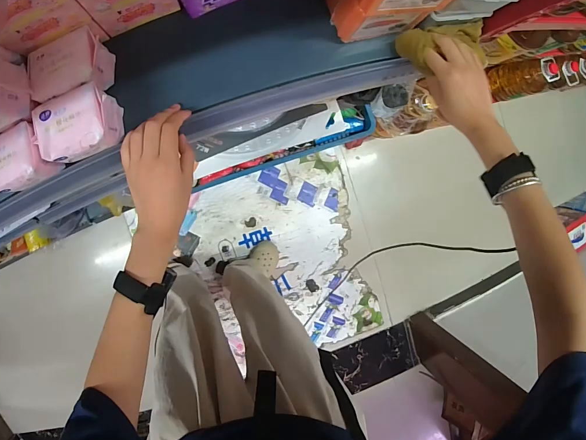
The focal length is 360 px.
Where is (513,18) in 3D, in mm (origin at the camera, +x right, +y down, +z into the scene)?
(297, -278, 360)

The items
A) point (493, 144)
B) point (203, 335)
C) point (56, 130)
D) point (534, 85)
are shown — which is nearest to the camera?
point (56, 130)

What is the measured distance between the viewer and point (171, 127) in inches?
13.44

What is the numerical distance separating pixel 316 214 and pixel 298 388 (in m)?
0.791

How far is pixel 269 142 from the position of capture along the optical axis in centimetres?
71.9

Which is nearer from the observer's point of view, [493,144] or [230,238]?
[493,144]

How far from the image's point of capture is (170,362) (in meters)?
0.645

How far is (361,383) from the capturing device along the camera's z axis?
1.410m

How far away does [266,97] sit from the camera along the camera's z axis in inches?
15.99

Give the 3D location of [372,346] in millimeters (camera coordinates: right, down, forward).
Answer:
(323, 517, 1377)

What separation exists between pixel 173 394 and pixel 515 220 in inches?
22.73

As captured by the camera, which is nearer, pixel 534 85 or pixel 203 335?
pixel 203 335

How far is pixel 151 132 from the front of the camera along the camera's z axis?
13.27 inches

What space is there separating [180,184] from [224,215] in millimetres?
883

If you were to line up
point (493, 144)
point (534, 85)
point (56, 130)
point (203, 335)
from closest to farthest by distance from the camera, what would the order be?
point (56, 130) → point (493, 144) → point (203, 335) → point (534, 85)

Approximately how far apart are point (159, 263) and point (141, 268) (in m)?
0.022

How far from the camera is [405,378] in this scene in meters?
1.415

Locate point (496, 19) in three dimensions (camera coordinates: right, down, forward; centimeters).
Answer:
(27.6, -27.7, 37.3)

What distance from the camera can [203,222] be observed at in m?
1.227

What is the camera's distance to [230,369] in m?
0.639

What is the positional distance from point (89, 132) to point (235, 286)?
0.814 metres

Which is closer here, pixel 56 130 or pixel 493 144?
pixel 56 130

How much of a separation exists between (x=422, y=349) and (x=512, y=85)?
1112mm
